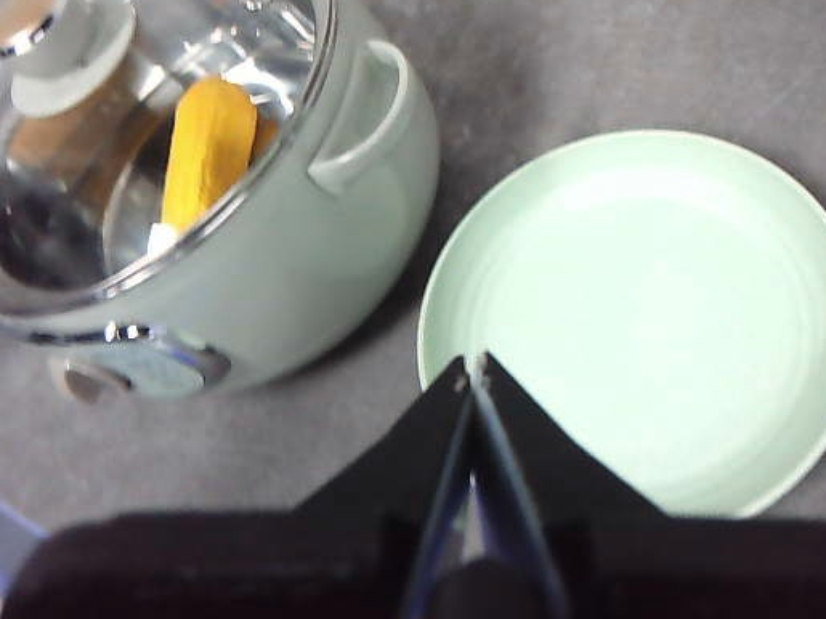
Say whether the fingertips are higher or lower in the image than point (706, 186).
lower
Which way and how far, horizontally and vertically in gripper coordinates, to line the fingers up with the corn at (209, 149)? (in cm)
left by 14.2 centimetres / down by 2.7 centimetres
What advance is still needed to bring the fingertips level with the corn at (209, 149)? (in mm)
~266 millimetres
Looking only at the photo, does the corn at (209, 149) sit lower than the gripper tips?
no
